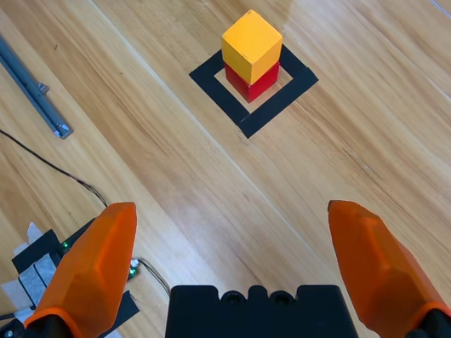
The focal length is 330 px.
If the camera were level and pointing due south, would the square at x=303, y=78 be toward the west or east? west
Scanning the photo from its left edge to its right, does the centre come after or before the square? before
